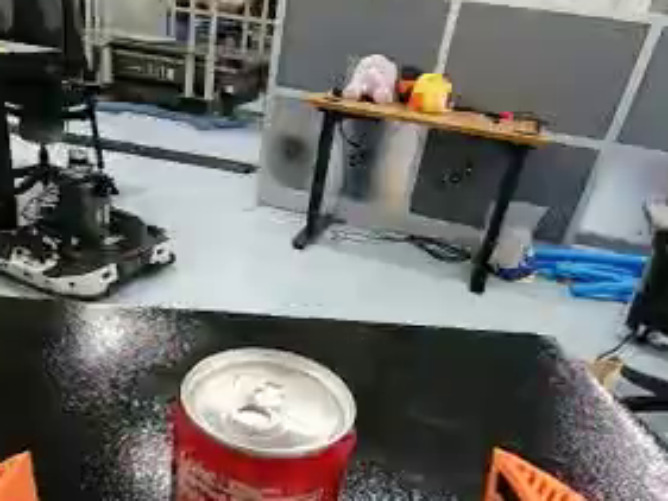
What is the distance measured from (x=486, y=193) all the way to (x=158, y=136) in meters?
2.84

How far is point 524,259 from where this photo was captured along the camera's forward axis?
2.96m

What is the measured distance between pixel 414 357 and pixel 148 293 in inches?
75.54

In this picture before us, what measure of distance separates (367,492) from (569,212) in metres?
3.09

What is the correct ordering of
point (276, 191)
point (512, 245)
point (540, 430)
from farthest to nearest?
1. point (276, 191)
2. point (512, 245)
3. point (540, 430)

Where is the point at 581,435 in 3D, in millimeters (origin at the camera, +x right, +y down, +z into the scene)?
(156, 119, 369)

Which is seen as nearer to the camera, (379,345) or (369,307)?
(379,345)

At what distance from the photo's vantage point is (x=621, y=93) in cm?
291.9

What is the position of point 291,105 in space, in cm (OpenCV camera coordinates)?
(-24.7, -77.5, 329.0)

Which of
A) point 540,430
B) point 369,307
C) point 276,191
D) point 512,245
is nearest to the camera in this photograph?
point 540,430

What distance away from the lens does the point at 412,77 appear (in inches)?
118.58

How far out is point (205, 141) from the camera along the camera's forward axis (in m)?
4.87

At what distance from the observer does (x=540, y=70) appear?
292.6 cm

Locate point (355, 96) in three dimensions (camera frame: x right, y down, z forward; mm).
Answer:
(83, -676, 2748)

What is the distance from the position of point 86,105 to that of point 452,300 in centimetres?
198.3

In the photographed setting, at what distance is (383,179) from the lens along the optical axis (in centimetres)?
328.6

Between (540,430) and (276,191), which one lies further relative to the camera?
(276,191)

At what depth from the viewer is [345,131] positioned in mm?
3257

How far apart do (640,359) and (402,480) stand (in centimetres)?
234.5

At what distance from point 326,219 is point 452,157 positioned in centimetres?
73.7

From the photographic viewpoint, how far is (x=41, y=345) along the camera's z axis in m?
0.35

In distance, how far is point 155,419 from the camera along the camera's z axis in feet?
1.00
